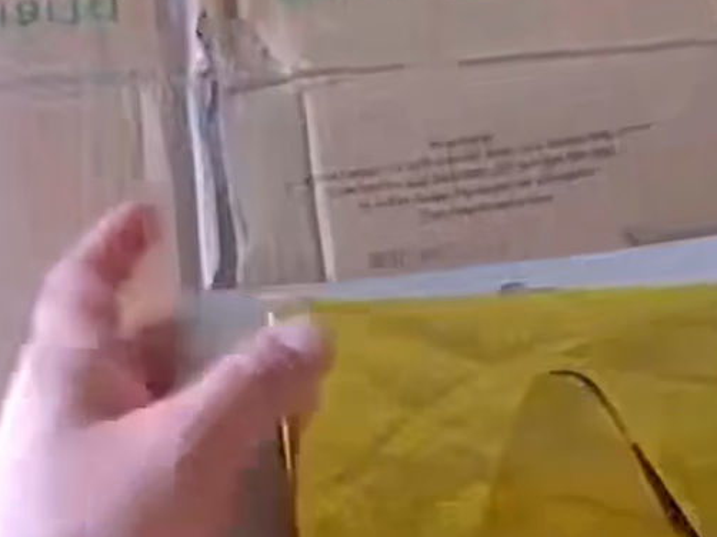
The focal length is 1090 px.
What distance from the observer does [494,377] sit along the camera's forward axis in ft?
0.979

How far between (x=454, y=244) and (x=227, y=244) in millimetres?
75

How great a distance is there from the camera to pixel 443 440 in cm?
28.5

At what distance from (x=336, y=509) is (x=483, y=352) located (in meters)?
0.065

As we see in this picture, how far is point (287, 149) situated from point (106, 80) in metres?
0.072

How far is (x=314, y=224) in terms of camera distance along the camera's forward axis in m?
0.366

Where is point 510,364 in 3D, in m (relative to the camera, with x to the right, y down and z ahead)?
(0.041, 0.027, 0.301)

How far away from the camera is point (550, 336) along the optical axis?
12.11 inches

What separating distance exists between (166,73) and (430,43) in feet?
0.318

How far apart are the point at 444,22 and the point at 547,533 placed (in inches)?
8.18

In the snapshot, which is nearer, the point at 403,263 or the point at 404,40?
the point at 403,263

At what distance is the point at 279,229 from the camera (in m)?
0.366

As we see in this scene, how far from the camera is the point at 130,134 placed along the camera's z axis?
1.247 feet

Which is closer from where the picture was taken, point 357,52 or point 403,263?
point 403,263

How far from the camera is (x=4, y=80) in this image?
1.278ft

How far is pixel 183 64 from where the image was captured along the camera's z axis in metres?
0.397

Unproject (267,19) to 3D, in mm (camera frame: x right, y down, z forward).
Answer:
(-34, -92, 408)

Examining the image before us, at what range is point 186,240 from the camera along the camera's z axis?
36.1 centimetres

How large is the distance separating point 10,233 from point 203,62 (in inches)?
3.79

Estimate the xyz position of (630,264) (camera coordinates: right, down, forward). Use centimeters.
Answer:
(8.1, -0.1, 33.0)
